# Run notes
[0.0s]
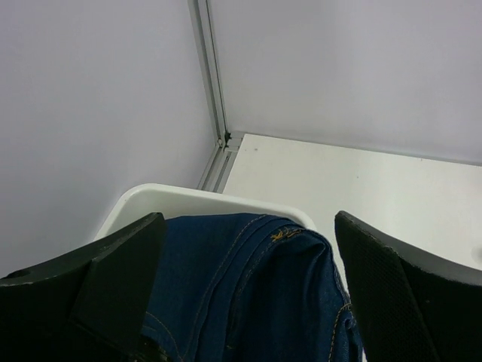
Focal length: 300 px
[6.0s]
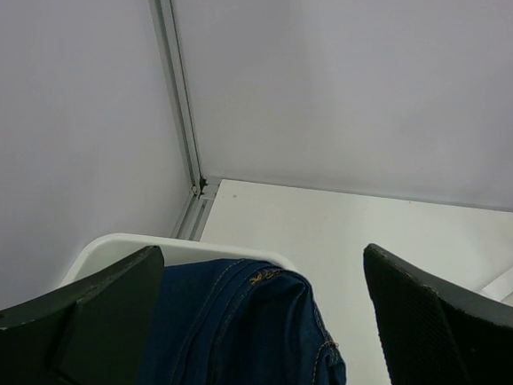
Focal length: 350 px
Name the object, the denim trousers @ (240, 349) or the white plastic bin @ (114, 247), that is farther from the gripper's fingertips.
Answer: the white plastic bin
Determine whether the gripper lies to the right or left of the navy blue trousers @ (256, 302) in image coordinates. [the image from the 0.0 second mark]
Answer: left
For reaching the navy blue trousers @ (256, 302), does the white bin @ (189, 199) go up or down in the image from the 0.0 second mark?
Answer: down
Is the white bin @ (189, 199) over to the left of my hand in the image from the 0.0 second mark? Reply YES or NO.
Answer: YES
